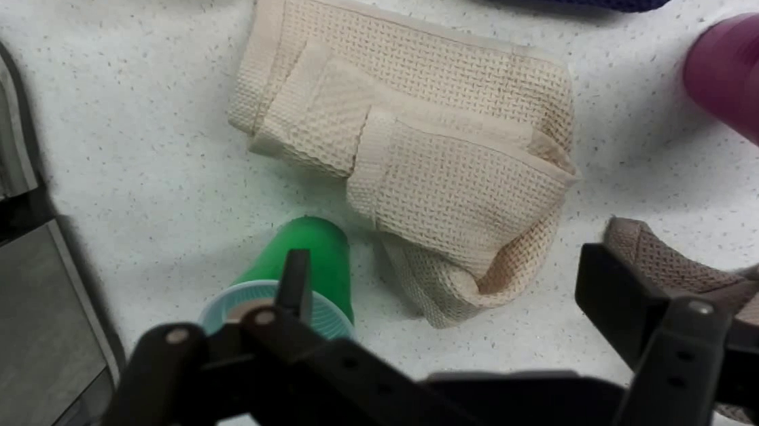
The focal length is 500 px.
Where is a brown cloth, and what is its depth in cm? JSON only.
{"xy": [744, 291], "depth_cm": 33.3}
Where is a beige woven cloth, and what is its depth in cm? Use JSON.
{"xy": [418, 109], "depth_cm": 30.9}
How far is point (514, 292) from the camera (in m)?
0.313
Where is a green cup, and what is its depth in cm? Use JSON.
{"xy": [309, 233], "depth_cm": 32.4}
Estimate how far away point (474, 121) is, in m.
0.308
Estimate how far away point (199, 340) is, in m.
0.108
